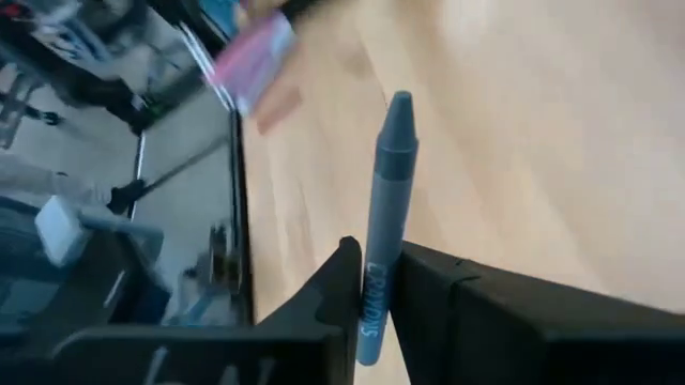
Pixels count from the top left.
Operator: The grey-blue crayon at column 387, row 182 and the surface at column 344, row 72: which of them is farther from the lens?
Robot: surface at column 344, row 72
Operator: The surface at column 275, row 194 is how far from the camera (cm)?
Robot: 46.9
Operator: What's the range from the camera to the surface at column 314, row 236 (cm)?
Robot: 40.7
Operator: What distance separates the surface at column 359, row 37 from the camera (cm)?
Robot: 51.0
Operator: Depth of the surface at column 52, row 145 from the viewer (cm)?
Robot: 298.2
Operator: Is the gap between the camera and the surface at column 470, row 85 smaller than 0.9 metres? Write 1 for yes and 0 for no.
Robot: 1
